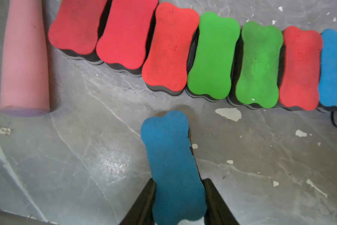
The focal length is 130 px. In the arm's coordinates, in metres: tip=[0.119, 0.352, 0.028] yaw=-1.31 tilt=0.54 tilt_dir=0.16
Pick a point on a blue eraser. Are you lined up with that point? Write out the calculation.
Blue eraser: at (170, 147)
Where the gripper would land: (178, 185)
Offset right in the picture ~ -0.007 m
Offset up in the picture ~ 0.027 m
Picture right, in the arm's axes = (cos(yaw), sin(yaw)) = (cos(-1.31), sin(-1.31)) = (0.258, -0.966)
Picture up, in the arm's axes = (-sin(yaw), cos(yaw)) = (0.966, 0.258)
Move = offset right * picture right + offset up * picture up = -0.007 * (0.258, -0.966) + 0.027 * (0.966, 0.258) = (0.024, 0.014) m
Target = tip + move = (0.119, 0.352) + (0.024, 0.014) = (0.143, 0.366) m
Length of the move = sqrt(0.024**2 + 0.014**2) = 0.028 m
Lined up (within 0.02 m)? 0.028 >= 0.02, so no
